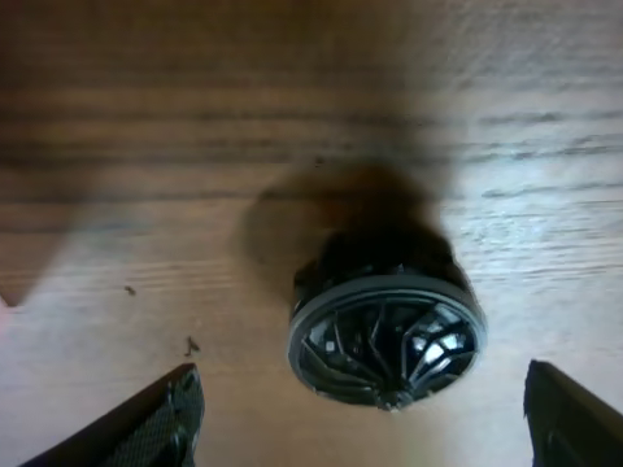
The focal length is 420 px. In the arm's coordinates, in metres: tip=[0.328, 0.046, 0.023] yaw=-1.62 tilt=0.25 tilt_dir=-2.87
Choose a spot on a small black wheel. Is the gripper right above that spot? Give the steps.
Small black wheel: at (383, 330)
Where the gripper would land: (349, 355)
Error right in the image ≈ 0.008 m
Error up in the image ≈ 0.006 m
Image right, in the arm's axes = (cos(yaw), sin(yaw)) = (cos(-1.62), sin(-1.62)) = (-0.049, -0.999)
Image up, in the arm's axes = (-sin(yaw), cos(yaw)) = (0.999, -0.049)
Move = error right × image right + error up × image up = 0.008 × (-0.049, -0.999) + 0.006 × (0.999, -0.049) = (0.006, -0.008) m
New position = tip + move = (0.328, 0.046) + (0.006, -0.008) = (0.334, 0.038) m
Distance to move = √(0.006² + (-0.008)²) = 0.010 m
Lined up (within 0.02 m)? 0.010 < 0.02, so yes
